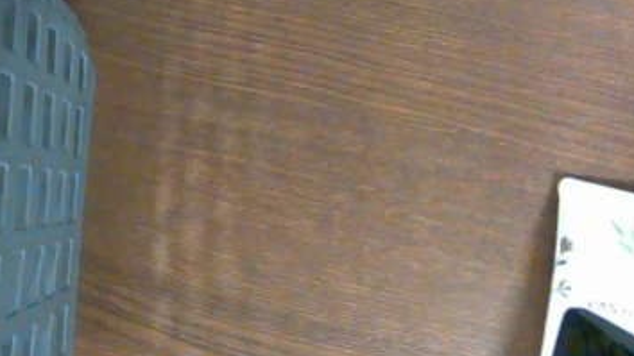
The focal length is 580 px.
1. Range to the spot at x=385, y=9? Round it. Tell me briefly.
37 centimeters from the camera.
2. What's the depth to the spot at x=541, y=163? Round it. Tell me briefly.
36 centimeters or so.
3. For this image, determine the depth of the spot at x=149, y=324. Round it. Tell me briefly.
That's 36 centimeters.
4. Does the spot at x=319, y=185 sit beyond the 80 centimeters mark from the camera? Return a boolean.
False
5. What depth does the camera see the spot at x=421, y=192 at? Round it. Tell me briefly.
The camera is 36 centimeters from the spot at x=421, y=192.
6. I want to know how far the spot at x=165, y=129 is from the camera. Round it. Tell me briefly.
The spot at x=165, y=129 sits about 37 centimeters away.
